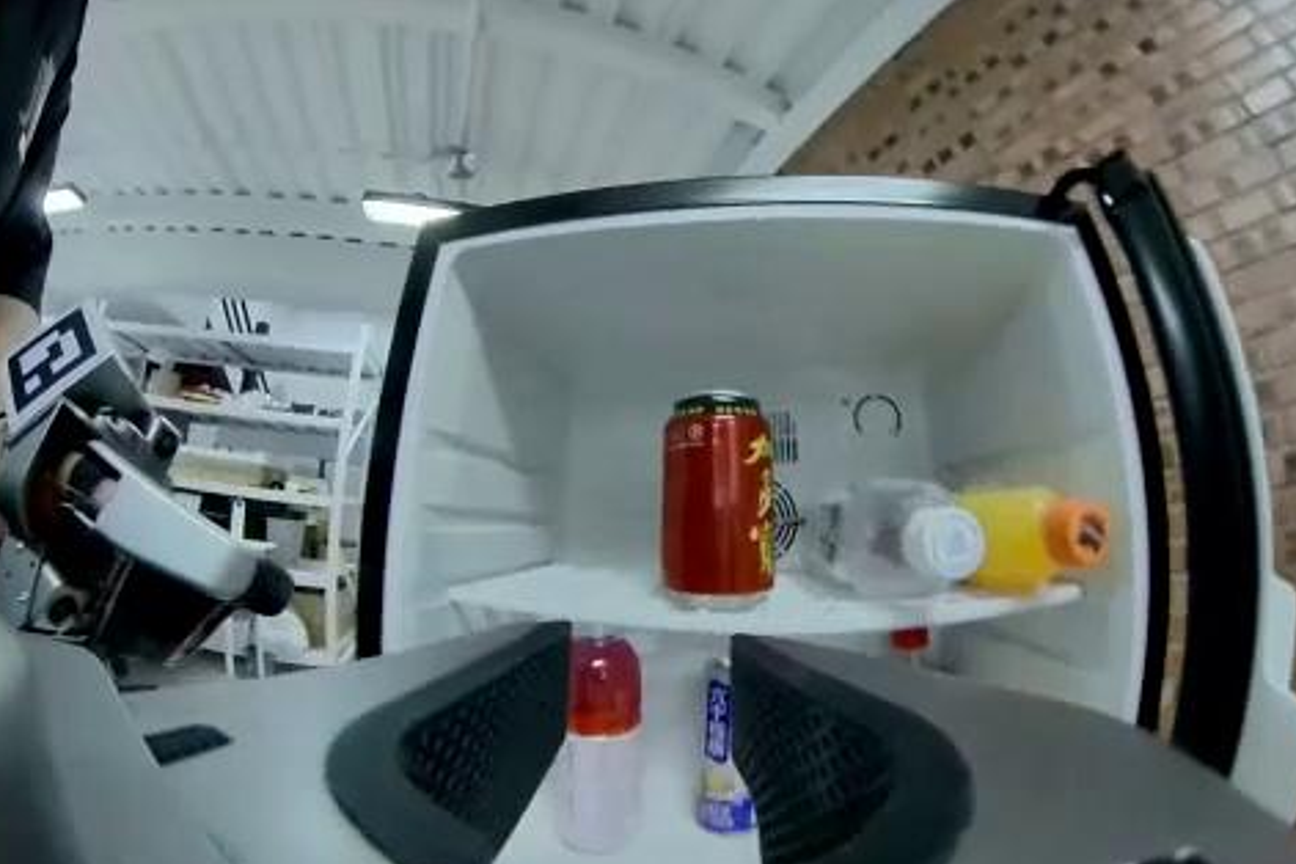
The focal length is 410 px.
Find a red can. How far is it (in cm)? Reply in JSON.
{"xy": [714, 438], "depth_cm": 22.5}
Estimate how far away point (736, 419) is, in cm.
22.9
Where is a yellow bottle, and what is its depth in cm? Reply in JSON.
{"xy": [1044, 532], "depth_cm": 15.7}
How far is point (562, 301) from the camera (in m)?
0.276
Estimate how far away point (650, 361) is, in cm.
36.4
